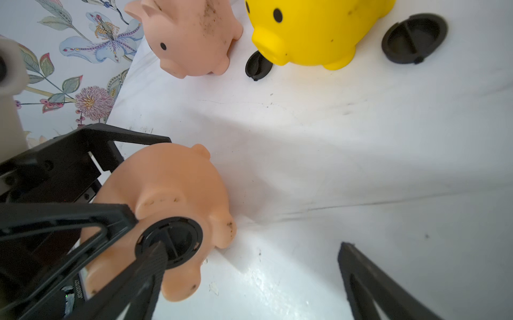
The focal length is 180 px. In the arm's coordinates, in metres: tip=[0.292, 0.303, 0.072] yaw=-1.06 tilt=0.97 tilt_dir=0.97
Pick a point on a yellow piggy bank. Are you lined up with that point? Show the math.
Yellow piggy bank: pixel (307, 32)
Spot straight below the gripper: (293, 246)
Offset right in the image ≈ 0.045 m
Offset up in the image ≈ 0.121 m
Image right, in the arm's axes = (cos(yaw), sin(yaw)) = (cos(-1.06), sin(-1.06)) = (0.489, -0.872)
Image up, in the arm's axes = (-sin(yaw), cos(yaw)) = (0.872, 0.489)
Move = offset right × image right + offset up × image up = 0.045 × (0.489, -0.872) + 0.121 × (0.872, 0.489) = (0.128, 0.020) m
Goal = tip + move = (0.292, 0.303) + (0.128, 0.020) = (0.420, 0.323) m
Distance to move = √(0.128² + 0.020²) = 0.130 m
Lined up (within 0.02 m)? 0.130 ≥ 0.02, so no
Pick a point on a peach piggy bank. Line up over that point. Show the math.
Peach piggy bank: pixel (191, 29)
Spot straight below the gripper: (293, 246)
Offset right in the image ≈ -0.066 m
Offset up in the image ≈ 0.194 m
Image right, in the arm's axes = (cos(yaw), sin(yaw)) = (cos(-1.06), sin(-1.06)) = (0.489, -0.872)
Image up, in the arm's axes = (-sin(yaw), cos(yaw)) = (0.872, 0.489)
Move = offset right × image right + offset up × image up = -0.066 × (0.489, -0.872) + 0.194 × (0.872, 0.489) = (0.137, 0.152) m
Goal = tip + move = (0.292, 0.303) + (0.137, 0.152) = (0.429, 0.455) m
Distance to move = √(0.137² + 0.152²) = 0.205 m
Lined up before moving (within 0.02 m)? 0.205 ≥ 0.02, so no
